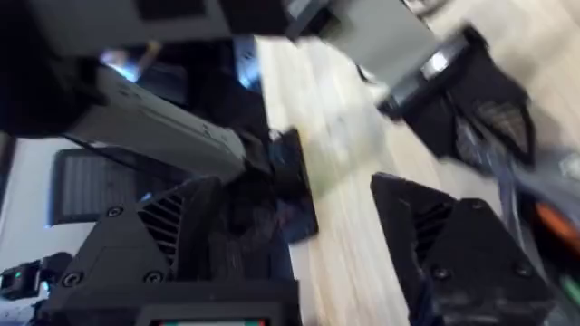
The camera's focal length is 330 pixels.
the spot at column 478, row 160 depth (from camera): 11.2 in
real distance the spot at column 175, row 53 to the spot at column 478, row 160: 111.2 in
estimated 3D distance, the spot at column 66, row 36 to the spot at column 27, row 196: 81.6 in
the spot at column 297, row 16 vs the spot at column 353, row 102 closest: The spot at column 297, row 16
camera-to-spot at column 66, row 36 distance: 9.7 in
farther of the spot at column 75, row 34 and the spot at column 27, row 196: The spot at column 27, row 196
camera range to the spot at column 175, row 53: 107.2 in
